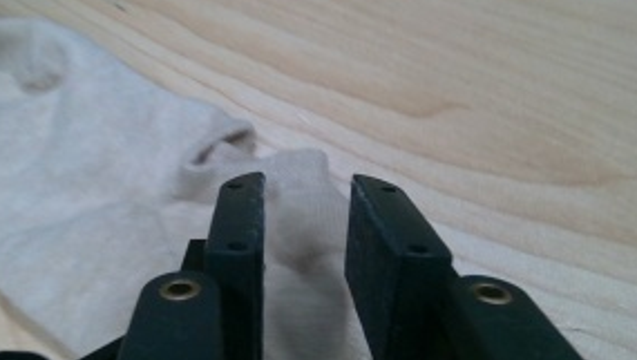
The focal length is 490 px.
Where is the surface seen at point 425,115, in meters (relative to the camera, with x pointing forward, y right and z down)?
(0.165, 0.035, -0.021)

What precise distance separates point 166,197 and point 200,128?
0.099 ft

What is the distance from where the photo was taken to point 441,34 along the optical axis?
18.7cm

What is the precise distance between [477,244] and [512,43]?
0.086m

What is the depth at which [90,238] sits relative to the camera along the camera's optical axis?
0.394 ft

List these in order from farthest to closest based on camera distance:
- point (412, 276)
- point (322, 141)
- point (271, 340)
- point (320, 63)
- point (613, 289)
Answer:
1. point (320, 63)
2. point (322, 141)
3. point (613, 289)
4. point (271, 340)
5. point (412, 276)

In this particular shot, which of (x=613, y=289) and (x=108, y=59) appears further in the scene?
(x=108, y=59)

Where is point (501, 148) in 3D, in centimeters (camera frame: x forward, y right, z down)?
(15.7, 5.6, -0.9)

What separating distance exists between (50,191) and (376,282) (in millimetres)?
111

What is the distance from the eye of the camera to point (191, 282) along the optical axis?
69mm

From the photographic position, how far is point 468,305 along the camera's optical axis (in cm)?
7.0

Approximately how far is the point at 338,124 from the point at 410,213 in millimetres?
78

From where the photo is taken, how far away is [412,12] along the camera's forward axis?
19.4 centimetres

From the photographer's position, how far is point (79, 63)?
16.9 cm

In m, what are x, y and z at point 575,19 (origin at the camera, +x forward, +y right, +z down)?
(0.193, 0.095, -0.060)

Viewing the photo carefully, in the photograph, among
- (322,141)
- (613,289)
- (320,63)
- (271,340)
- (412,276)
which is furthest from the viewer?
(320,63)

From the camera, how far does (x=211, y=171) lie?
5.33 inches

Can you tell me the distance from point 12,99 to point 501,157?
167mm

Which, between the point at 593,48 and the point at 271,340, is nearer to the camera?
the point at 271,340

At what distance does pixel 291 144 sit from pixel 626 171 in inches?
3.95

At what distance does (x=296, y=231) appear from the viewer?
4.64 inches

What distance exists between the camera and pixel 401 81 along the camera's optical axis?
0.567 feet

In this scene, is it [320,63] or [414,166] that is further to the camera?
[320,63]
